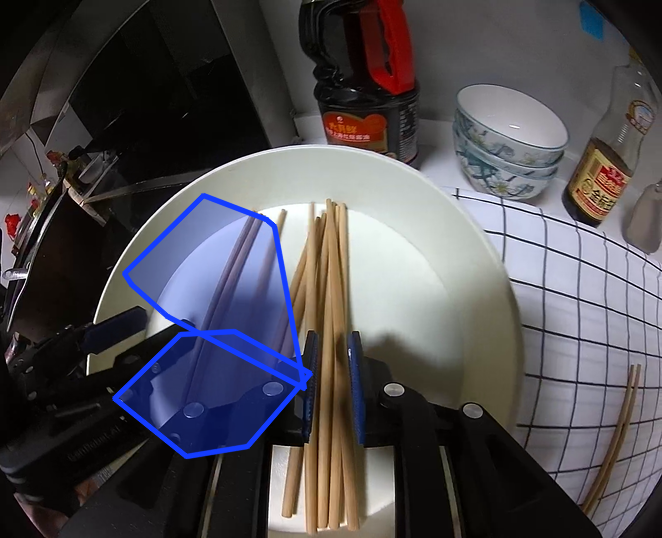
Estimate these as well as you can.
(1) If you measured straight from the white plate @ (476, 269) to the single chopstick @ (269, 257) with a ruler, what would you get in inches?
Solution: 6.0 inches
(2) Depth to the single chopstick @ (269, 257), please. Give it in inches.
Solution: Roughly 7.9 inches from the viewpoint.
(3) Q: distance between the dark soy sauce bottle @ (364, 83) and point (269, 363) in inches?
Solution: Just about 9.0 inches.
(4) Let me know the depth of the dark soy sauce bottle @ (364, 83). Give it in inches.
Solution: Depth: 6.5 inches.
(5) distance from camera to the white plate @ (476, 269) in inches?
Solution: It's roughly 4.8 inches from the lens.
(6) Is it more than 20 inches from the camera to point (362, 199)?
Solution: No.
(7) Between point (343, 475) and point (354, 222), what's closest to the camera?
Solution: Should be point (343, 475).
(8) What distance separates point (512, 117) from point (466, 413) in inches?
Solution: Straight line: 9.8 inches.
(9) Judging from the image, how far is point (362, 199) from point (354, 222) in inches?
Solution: The distance is about 0.8 inches.
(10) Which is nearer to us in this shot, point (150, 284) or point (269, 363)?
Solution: The nearer one is point (269, 363).
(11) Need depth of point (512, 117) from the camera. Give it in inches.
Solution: Roughly 6.1 inches.
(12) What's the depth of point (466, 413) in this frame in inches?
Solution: 2.5 inches from the camera.
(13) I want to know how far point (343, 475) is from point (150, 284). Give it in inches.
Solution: It's about 8.8 inches.
